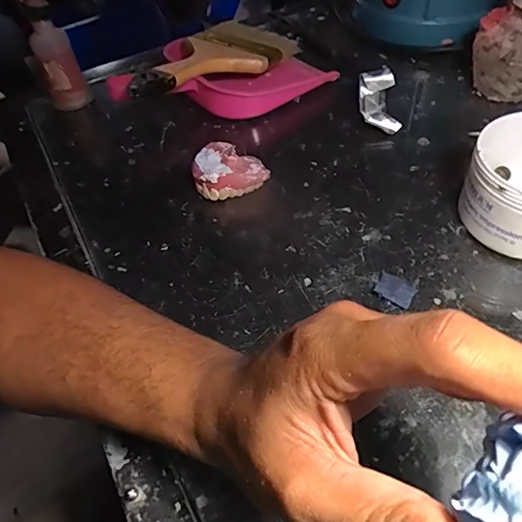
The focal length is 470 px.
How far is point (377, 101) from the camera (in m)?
0.42
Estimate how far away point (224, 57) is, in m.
0.46
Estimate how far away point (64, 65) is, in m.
0.46
